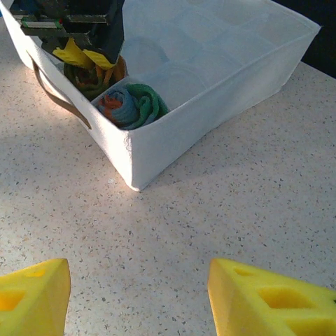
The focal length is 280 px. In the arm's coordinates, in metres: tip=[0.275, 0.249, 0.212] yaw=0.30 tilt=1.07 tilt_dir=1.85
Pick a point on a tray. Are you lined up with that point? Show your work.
Tray: at (189, 140)
Spot straight below the gripper: (132, 329)
Error right in the picture ≈ 0.071 m
Error up in the picture ≈ 0.204 m
Picture right, in the arm's axes = (cos(yaw), sin(yaw)) = (cos(0.30), sin(0.30)) = (0.955, 0.296)
Picture up, in the arm's axes = (-sin(yaw), cos(yaw)) = (-0.296, 0.955)
Move = error right * picture right + error up * picture up = 0.071 * (0.955, 0.296) + 0.204 * (-0.296, 0.955) = (0.007, 0.216) m
Target = tip + move = (0.275, 0.249) + (0.007, 0.216) = (0.282, 0.465) m
Length of the move = sqrt(0.007^2 + 0.216^2) = 0.216 m
Lined up (within 0.02 m)? 0.216 >= 0.02, so no
